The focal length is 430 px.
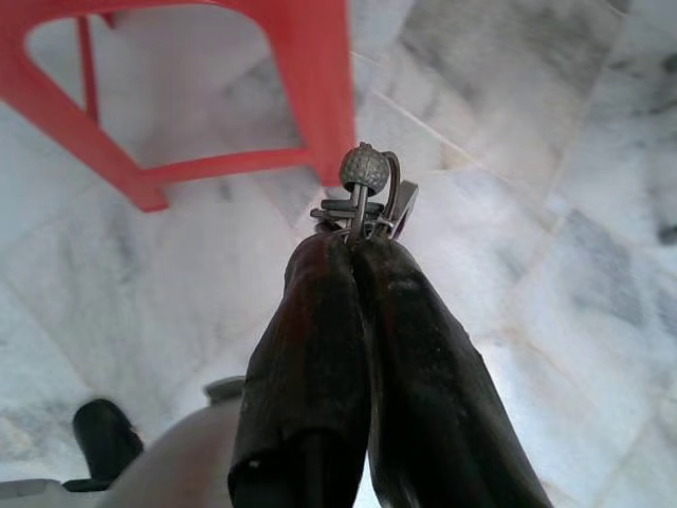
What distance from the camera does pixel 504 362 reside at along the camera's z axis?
0.627 metres

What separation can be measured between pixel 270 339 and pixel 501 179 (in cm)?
65.1

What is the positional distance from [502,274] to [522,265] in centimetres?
3.3

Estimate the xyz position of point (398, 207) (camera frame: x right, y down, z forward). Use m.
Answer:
(0.015, -0.010, 0.107)

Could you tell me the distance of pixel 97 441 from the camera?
58.2 cm

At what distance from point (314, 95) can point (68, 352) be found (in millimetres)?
519

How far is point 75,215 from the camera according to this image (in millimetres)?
627

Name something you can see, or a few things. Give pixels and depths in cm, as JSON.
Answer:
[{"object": "red stool", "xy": [316, 64], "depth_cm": 32.5}]

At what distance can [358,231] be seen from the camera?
0.093m

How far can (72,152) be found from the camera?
431mm

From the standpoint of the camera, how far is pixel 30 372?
0.606 metres

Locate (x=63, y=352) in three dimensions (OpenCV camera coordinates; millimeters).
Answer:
(-390, 148, 609)

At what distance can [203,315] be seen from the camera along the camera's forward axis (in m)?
0.615

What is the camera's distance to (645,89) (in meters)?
0.701

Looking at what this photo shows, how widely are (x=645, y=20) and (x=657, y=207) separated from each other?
1.124ft
